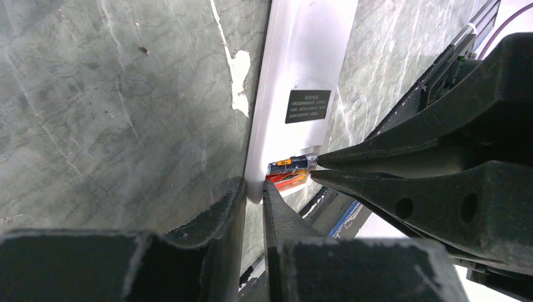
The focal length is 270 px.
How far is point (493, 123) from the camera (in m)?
0.075
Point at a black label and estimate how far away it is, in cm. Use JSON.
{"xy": [308, 100], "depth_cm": 14.5}
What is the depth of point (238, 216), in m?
0.103
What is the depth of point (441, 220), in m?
0.079
